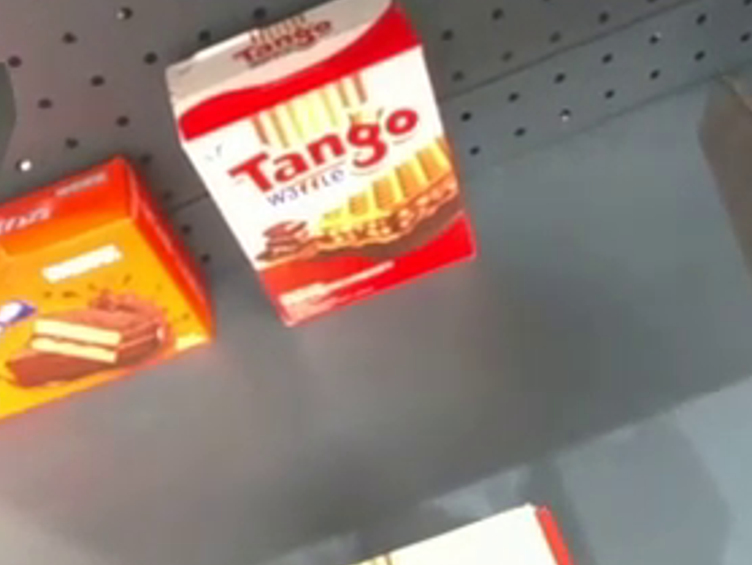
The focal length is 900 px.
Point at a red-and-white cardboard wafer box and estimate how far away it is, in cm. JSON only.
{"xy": [315, 139], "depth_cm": 32.0}
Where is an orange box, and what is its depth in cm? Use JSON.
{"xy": [85, 301], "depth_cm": 35.7}
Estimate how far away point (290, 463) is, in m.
0.361
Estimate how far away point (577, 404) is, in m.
0.348
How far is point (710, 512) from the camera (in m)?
0.309
